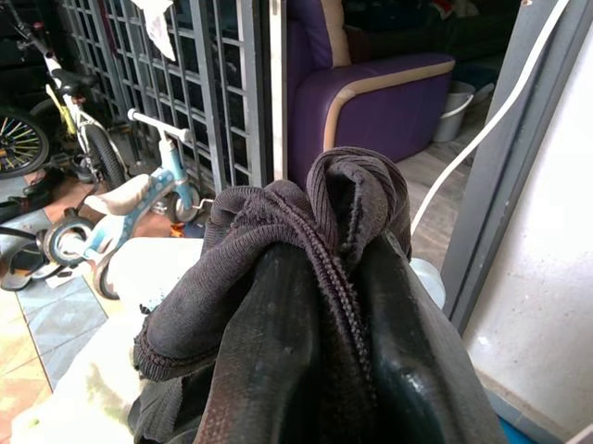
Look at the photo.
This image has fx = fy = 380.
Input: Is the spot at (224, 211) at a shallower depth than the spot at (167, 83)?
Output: Yes
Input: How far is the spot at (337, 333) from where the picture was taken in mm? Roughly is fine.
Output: 62
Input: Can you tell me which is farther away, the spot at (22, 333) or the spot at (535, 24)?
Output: spot at (22, 333)
